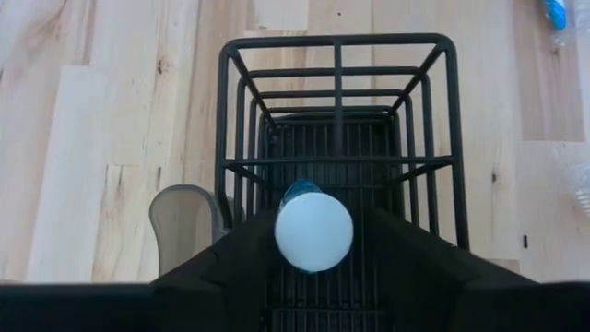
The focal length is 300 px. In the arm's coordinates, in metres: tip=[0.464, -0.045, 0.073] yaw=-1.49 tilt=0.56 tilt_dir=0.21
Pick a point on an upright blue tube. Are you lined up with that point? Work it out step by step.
Upright blue tube: at (313, 229)
Where the gripper would land: (324, 221)
Error right in the image ≈ -0.003 m
Error up in the image ≈ -0.003 m
Image right, in the arm's axes = (cos(yaw), sin(yaw)) = (cos(-1.49), sin(-1.49)) = (0.081, -0.997)
Image up, in the arm's axes = (-sin(yaw), cos(yaw)) = (0.997, 0.081)
Move = error right × image right + error up × image up = -0.003 × (0.081, -0.997) + (-0.003) × (0.997, 0.081) = (-0.003, 0.003) m
Target = tip + move = (0.464, -0.045) + (-0.003, 0.003) = (0.461, -0.042) m
Distance to move = √((-0.003)² + 0.003²) = 0.004 m
Lined up (within 0.02 m)? 0.004 < 0.02, so yes
